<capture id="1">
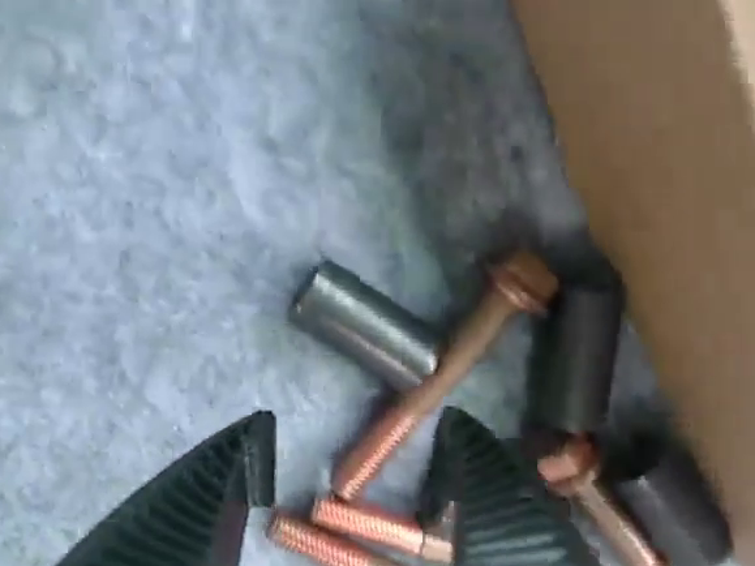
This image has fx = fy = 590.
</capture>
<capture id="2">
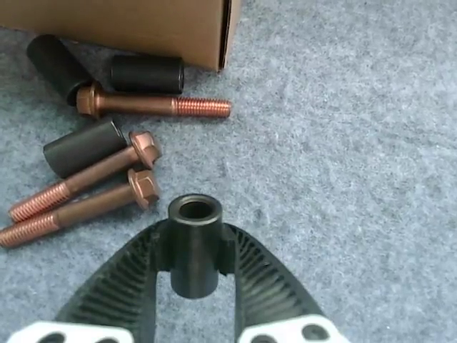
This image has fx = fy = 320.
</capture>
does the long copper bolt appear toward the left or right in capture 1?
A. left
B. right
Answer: B
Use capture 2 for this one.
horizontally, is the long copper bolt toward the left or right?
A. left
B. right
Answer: A
